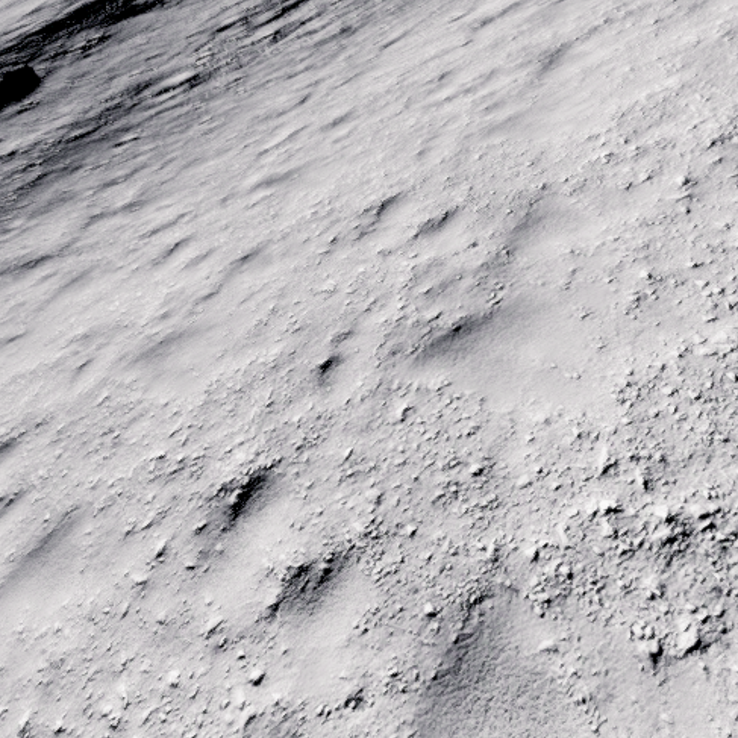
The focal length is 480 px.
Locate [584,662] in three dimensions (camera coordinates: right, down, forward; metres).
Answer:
(1.14, 1.54, 2.70)

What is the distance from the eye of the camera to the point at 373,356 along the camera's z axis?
4800 millimetres

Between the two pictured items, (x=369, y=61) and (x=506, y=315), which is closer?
(x=506, y=315)

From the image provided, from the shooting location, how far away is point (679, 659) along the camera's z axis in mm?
2537

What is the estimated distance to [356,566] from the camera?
3537 mm

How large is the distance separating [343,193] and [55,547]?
5.75m

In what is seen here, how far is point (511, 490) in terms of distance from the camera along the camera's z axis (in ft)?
11.3

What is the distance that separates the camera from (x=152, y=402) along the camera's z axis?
5729 mm

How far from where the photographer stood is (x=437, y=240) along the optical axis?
5649 mm

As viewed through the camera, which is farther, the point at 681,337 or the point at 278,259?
the point at 278,259

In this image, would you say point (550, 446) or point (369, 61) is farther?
point (369, 61)

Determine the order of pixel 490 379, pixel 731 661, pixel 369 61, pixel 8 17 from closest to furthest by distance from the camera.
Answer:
pixel 731 661 → pixel 490 379 → pixel 369 61 → pixel 8 17

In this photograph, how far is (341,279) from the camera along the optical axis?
5889mm

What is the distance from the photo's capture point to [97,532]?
4.70 m

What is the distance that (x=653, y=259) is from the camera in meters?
4.15

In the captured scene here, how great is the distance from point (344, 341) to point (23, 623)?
3.69 metres

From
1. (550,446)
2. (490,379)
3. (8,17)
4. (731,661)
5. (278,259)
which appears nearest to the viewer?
(731,661)

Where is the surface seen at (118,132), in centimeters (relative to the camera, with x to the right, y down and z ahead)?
(-794, -755, 1489)

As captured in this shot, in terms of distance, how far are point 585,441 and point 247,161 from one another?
932cm

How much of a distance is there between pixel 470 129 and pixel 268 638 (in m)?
6.98

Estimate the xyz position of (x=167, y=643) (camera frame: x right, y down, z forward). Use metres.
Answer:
(-1.46, 1.97, 3.72)

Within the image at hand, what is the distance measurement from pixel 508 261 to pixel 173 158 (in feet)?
34.7

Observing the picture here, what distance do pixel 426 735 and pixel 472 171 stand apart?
5.92 metres
